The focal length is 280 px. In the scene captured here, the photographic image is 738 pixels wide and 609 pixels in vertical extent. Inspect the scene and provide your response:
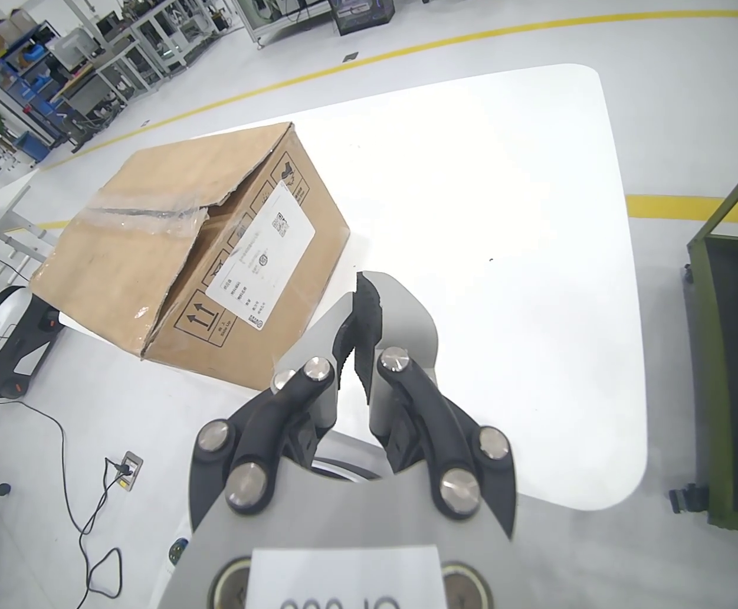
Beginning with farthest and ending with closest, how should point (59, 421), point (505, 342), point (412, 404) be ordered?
1. point (59, 421)
2. point (505, 342)
3. point (412, 404)

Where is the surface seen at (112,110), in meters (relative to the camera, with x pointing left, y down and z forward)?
(4.006, -3.021, 3.853)

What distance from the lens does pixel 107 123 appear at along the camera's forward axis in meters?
3.81

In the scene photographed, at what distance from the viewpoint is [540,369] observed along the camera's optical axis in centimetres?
25.0

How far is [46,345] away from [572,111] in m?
2.62

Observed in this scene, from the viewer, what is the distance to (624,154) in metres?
1.00

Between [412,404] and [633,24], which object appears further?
[633,24]

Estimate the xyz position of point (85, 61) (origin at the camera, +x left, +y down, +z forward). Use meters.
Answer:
(4.168, -3.569, 3.390)

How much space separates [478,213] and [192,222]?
0.996 ft

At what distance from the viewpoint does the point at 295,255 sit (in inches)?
11.84

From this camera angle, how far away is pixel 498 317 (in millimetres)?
281

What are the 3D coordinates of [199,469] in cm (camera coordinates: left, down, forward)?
(3.9, 3.8, 6.3)

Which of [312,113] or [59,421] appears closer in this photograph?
[312,113]

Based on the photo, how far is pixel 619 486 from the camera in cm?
19.8

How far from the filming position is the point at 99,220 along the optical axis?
0.29m

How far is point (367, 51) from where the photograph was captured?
2.06 m

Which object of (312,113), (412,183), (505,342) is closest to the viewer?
(505,342)

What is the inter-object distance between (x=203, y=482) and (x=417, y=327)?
0.07 meters

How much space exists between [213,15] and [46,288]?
619.7 cm

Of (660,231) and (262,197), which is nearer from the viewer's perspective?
(262,197)

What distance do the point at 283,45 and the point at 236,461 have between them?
156.36 inches

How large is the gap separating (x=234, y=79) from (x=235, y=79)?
25 millimetres

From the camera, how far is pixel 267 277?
0.897ft
